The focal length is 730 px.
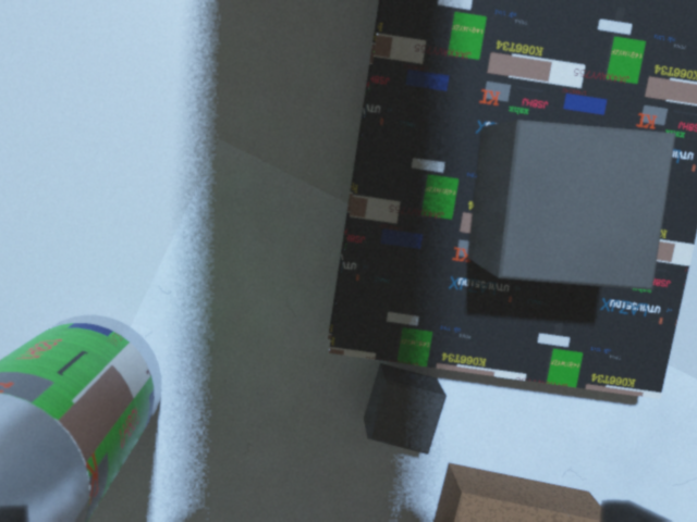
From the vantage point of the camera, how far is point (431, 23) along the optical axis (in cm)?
27.1

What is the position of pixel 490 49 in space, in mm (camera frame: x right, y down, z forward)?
(52, -78, 273)

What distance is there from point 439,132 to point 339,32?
0.06m

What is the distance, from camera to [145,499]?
0.32 m

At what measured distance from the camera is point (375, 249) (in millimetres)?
282

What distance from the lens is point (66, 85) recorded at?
11.43 inches

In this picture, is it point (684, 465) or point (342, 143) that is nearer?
point (342, 143)

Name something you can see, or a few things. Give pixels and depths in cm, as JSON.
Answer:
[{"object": "bottle", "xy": [22, 432], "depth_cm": 18.9}, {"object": "book", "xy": [433, 173], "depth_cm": 27.9}, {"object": "block", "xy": [570, 202], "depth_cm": 23.2}]

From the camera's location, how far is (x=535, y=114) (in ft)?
0.91

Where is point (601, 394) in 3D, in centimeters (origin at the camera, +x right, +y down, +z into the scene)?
(10.9, 5.7, 31.9)

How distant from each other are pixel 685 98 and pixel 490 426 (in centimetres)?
15.3

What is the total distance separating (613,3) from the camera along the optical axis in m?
0.27

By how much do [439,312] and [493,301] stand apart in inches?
0.85

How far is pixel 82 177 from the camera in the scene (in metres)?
0.30

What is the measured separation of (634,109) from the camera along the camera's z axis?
279 millimetres

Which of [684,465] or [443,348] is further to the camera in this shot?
[684,465]

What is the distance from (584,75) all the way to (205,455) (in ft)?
0.71
